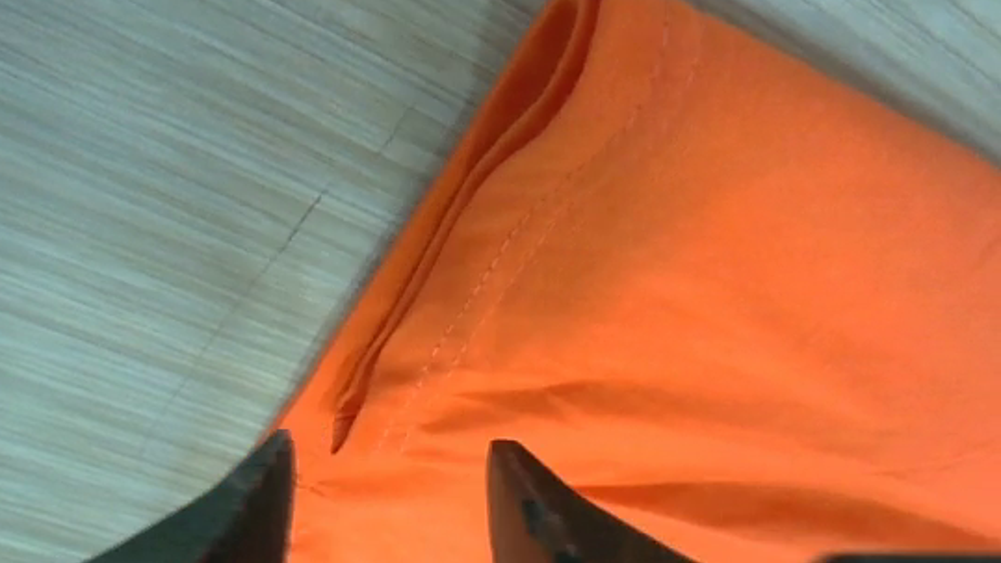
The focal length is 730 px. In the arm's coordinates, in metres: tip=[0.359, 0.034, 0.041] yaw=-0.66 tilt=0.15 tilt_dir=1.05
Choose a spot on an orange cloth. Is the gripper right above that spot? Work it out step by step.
Orange cloth: pixel (689, 270)
Spot straight below the gripper: (398, 371)
Error right in the picture ≈ 0.061 m
Error up in the picture ≈ 0.028 m
Picture right, in the arm's axes = (cos(yaw), sin(yaw)) = (cos(-0.66), sin(-0.66)) = (0.790, -0.613)
Picture up, in the arm's axes = (-sin(yaw), cos(yaw)) = (0.613, 0.790)
Move = error right × picture right + error up × picture up = 0.061 × (0.790, -0.613) + 0.028 × (0.613, 0.790) = (0.065, -0.015) m
Goal = tip + move = (0.359, 0.034) + (0.065, -0.015) = (0.424, 0.019) m
Distance to move = √(0.065² + (-0.015)²) = 0.067 m
Lined up (within 0.02 m)? 0.067 ≥ 0.02, so no
